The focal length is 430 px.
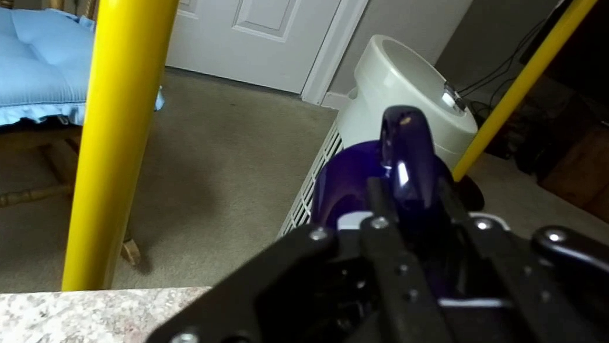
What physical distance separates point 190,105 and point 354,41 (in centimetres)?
78.4

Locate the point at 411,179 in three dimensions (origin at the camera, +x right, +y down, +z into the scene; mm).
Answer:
(39, 3, 153)

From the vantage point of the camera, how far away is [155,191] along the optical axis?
125.1cm

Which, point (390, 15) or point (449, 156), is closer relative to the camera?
point (449, 156)

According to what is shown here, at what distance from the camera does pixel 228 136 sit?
1600mm

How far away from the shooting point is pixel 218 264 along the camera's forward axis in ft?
3.704

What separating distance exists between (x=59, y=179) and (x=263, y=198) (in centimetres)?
56.3

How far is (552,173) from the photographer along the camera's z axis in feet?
7.498

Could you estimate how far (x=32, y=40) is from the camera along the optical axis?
811mm

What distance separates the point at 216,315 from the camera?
0.091 meters

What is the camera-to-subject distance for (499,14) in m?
2.188

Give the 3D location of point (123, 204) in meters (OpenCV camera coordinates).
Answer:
(-0.213, 0.039, 0.518)

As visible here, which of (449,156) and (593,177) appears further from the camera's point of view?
(593,177)

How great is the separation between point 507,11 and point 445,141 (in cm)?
209.4

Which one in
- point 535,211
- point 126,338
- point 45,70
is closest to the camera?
point 126,338

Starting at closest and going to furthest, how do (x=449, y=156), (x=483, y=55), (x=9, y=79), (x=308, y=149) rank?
(x=449, y=156) → (x=9, y=79) → (x=308, y=149) → (x=483, y=55)

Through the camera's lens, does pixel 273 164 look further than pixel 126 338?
Yes

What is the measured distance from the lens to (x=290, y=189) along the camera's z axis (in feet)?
4.873

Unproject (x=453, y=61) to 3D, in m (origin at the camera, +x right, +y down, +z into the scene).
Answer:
(0.826, -0.610, 2.324)

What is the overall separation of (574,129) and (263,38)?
1720 mm

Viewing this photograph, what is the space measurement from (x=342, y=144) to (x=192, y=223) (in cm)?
78.6

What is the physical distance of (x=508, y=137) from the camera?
8.466ft

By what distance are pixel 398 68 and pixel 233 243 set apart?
85.7 cm
